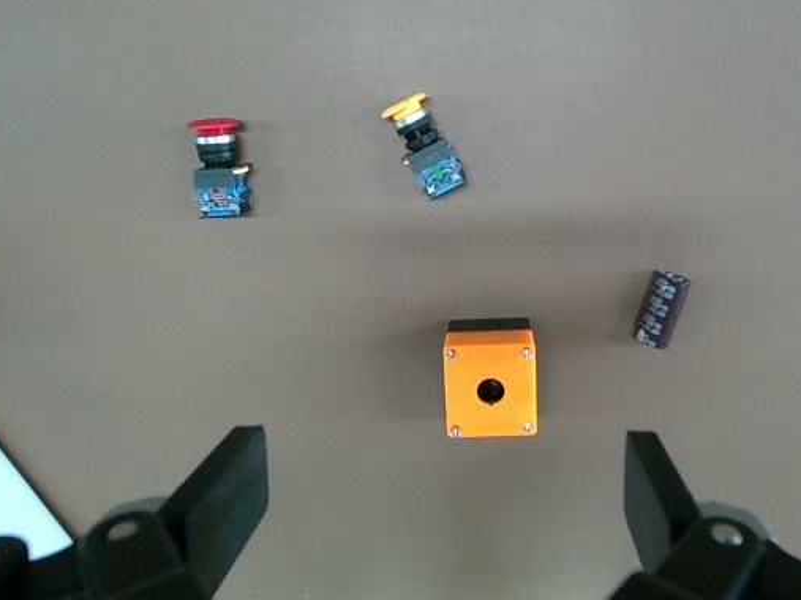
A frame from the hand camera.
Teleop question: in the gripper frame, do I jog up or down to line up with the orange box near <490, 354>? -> Down
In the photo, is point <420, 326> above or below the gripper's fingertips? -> Above
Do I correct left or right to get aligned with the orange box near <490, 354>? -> Right
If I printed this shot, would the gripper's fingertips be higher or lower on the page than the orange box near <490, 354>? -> Lower
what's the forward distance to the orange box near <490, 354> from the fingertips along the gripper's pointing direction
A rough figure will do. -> 0.31 m
